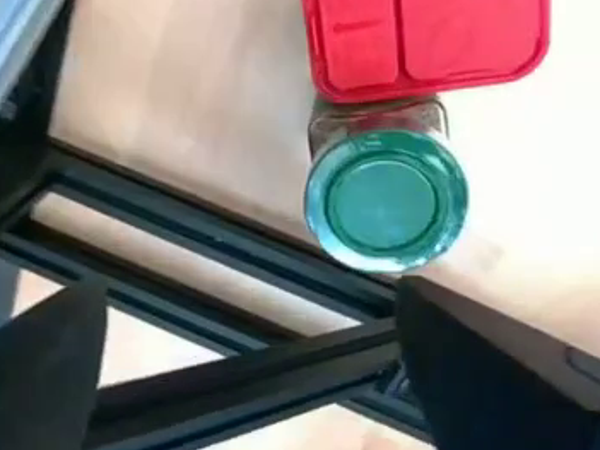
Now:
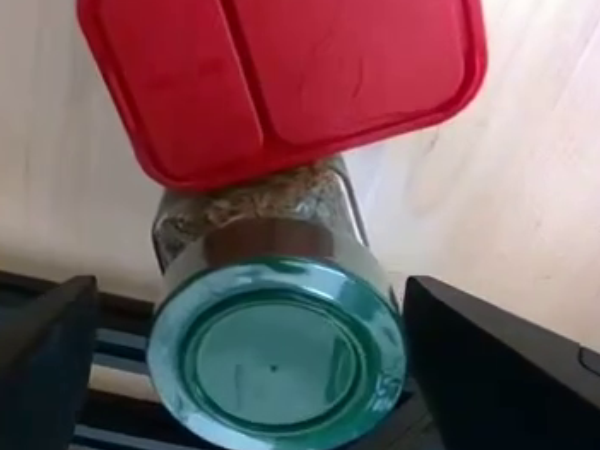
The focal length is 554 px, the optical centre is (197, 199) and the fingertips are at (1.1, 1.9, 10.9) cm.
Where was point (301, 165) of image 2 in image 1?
[417, 97]
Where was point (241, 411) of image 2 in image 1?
[360, 236]
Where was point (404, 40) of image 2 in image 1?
[499, 24]
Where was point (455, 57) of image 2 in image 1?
[529, 40]
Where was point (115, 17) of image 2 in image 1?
out of view
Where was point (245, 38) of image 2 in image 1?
[401, 9]
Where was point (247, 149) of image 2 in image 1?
[385, 79]
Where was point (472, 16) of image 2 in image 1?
[544, 17]
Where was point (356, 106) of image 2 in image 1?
[461, 62]
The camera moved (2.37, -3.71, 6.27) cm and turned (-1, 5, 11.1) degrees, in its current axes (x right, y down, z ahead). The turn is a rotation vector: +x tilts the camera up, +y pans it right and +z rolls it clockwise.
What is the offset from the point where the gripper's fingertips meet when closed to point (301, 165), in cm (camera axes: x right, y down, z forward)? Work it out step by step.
In image 1: (417, 97)
Lens distortion: small
With the camera's turn undone = (417, 97) rotated by (1, -5, -11.1) degrees = (340, 55)
Disparity in y = 55 − 165 = -110 px
Pixels from centre = 55 − 199 = -144 px
Depth = (focal length × move down − pixels from centre × move ahead) / disparity = (554 × (-3.71) − (-144) × 6.27) / (-110) = (-2055.34 − (-902.88)) / (-110) = -1152.46 / (-110) = 10.5 cm
Right of the camera = (x − centre x) × depth / focal length = (301 − 197) × 10.5 / 554 = 2.0 cm
Down from the camera = (y − centre y) × depth / focal length = (165 − 199) × 10.5 / 554 = -0.6 cm
From the fingertips = (right, down, depth) − fingertips = (2.0, -0.6, 10.5) − (1.1, 1.9, 10.9) = (0.9, -2.5, -0.4) cm
Between the fingers? no
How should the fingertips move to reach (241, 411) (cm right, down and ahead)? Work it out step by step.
In image 1: (360, 236)
Lens distortion: small
With the camera's turn undone = (360, 236) rotated by (1, -5, -11.1) degrees = (312, 199)
Disparity in y = 199 − 411 = -212 px
Pixels from centre = 199 − 199 = 0 px
Depth = (focal length × move down − pixels from centre × move ahead) / disparity = (554 × (-3.71) − 0 × 6.27) / (-212) = (-2055.34 − 0) / (-212) = -2055.34 / (-212) = 9.7 cm
Right of the camera = (x − centre x) × depth / focal length = (241 − 197) × 9.7 / 554 = 0.8 cm
Down from the camera = (y − centre y) × depth / focal length = (411 − 199) × 9.7 / 554 = 3.7 cm
From the fingertips = (right, down, depth) − fingertips = (0.8, 3.7, 9.7) − (1.1, 1.9, 10.9) = (-0.3, 1.8, -1.2) cm
Between the fingers? maybe
